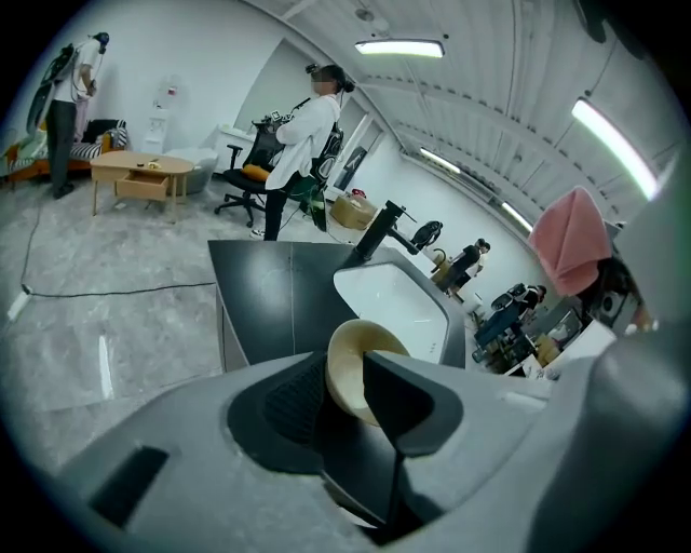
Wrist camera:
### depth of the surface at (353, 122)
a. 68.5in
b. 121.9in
b

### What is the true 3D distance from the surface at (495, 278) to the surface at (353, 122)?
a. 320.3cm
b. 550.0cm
b

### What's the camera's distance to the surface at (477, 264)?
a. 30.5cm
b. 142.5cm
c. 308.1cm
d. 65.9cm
c

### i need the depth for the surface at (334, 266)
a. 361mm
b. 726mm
a

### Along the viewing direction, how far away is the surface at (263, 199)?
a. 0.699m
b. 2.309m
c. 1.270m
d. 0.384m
b

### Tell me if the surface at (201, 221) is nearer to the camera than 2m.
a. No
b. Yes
b

